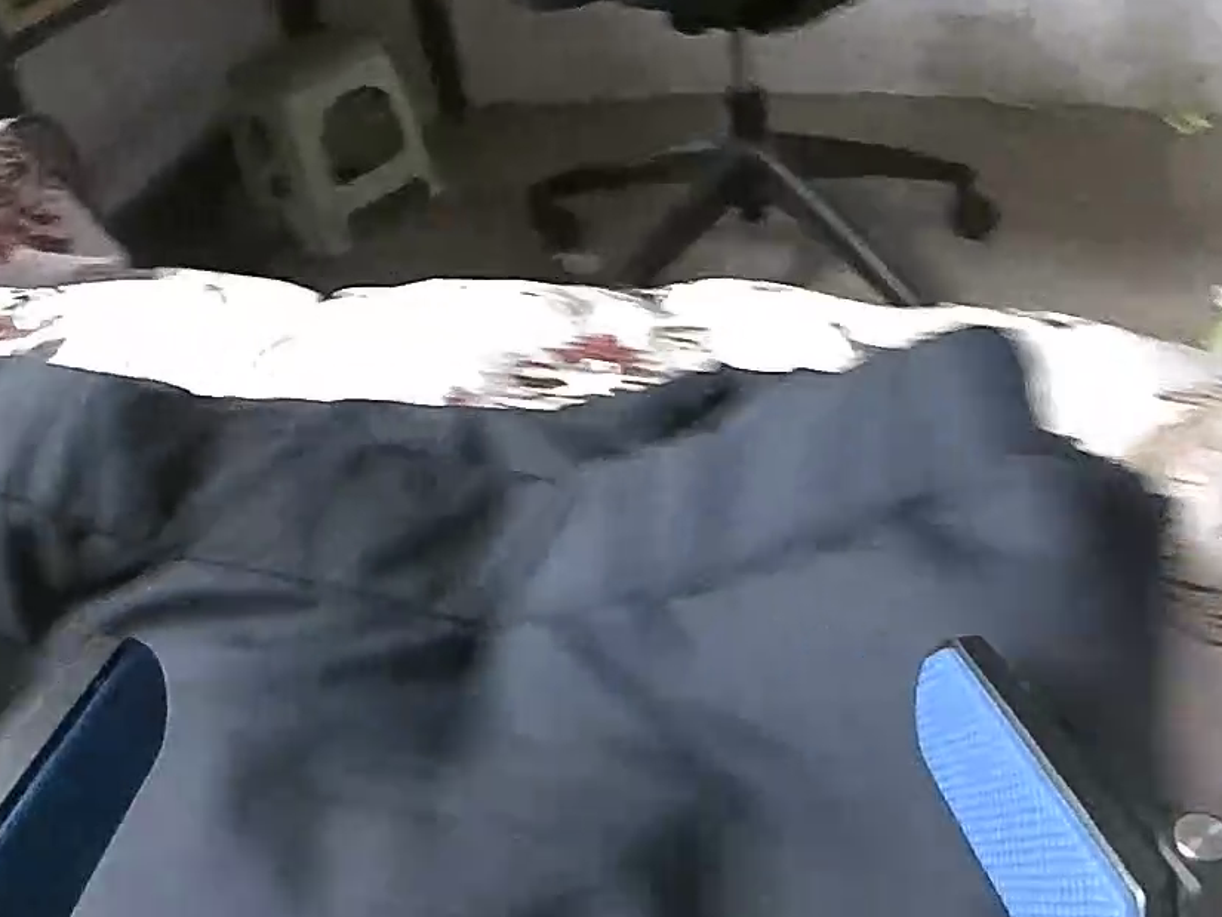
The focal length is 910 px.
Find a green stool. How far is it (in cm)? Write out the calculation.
Position in the image: (329, 139)
Edges: (244, 179), (412, 105)
Span in the image = sqrt((412 - 244)^2 + (179 - 105)^2) = 184 px
True span: about 31.1 cm
Distance from the camera = focal length * true span / span in the image = 910 * 31.1 / 184 = 153.8 cm
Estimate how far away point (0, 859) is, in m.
0.068
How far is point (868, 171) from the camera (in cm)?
111.7
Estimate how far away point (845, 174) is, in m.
1.107
